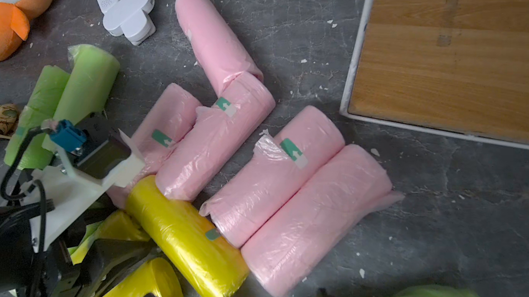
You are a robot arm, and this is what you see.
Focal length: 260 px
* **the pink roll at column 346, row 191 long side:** 13.0 cm
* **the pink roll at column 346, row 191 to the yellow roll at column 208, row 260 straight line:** 12.5 cm
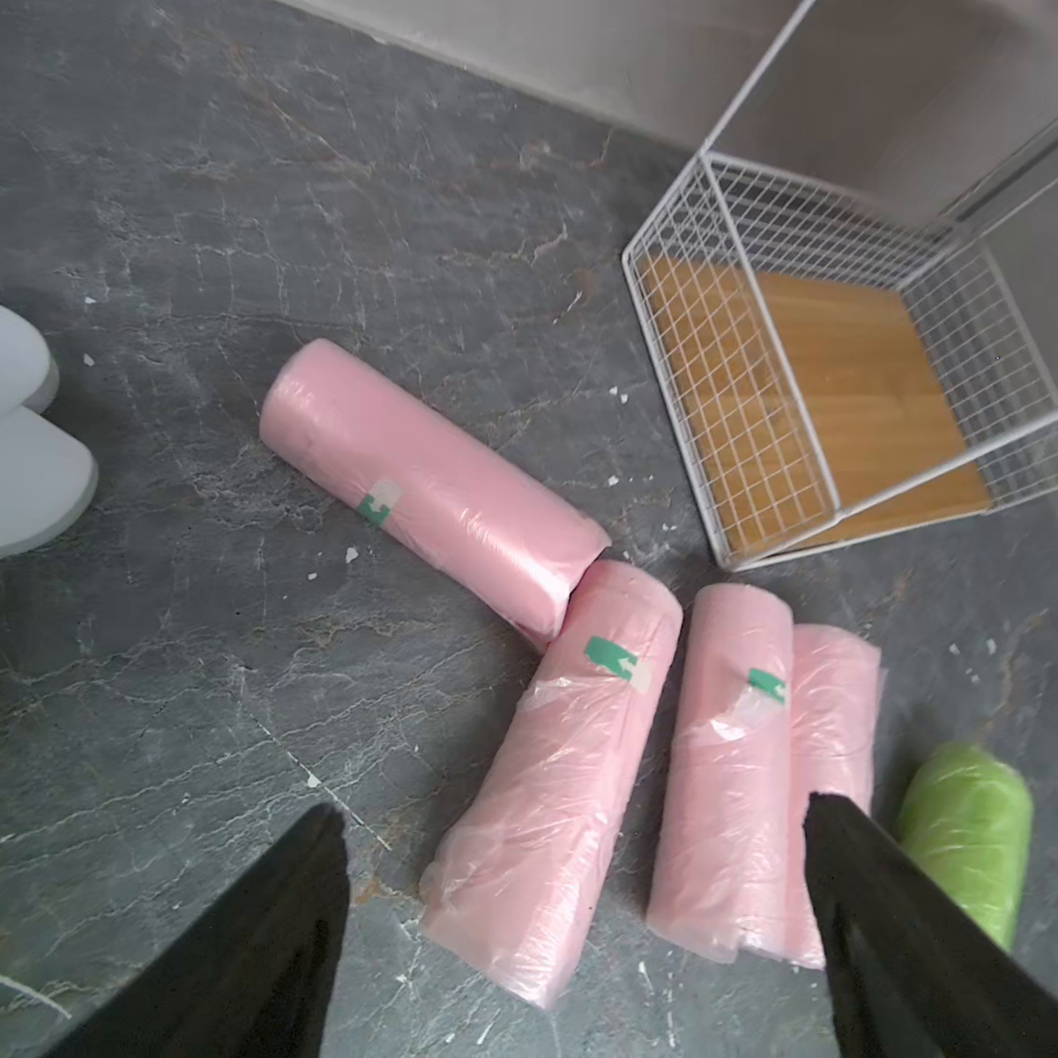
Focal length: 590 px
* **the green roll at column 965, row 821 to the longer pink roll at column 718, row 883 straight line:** 16.0 cm
